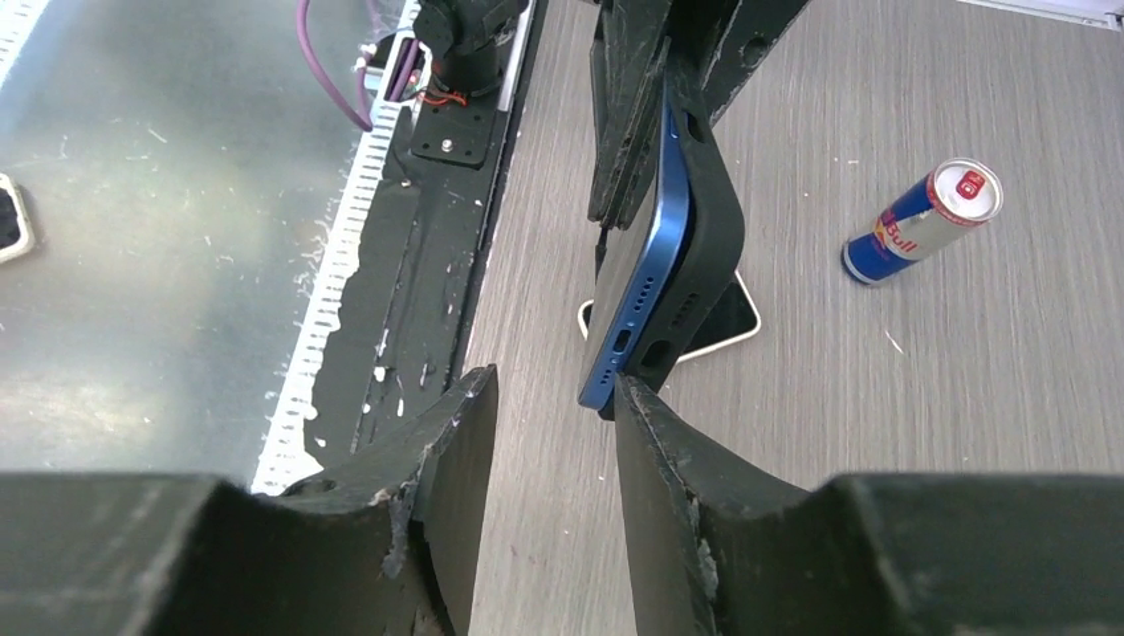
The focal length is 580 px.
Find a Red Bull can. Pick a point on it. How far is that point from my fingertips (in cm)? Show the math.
Where the fingertips would meet: at (553, 384), depth ≈ 14.9 cm
Red Bull can: at (953, 199), depth ≈ 40.9 cm
Ahead = object depth - fingertip depth = 40.9 - 14.9 = 26.0 cm
Right of the fingertips ≈ 28.3 cm
Down from the fingertips ≈ -10.4 cm
Total distance = sqrt(ahead^2 + right^2 + down^2) = sqrt(26.0^2 + 28.3^2 + (-10.4)^2) = 39.8 cm
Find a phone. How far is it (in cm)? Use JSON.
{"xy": [642, 255], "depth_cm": 12.7}
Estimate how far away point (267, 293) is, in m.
0.486
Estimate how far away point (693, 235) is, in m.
0.126
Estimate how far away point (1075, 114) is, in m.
0.611
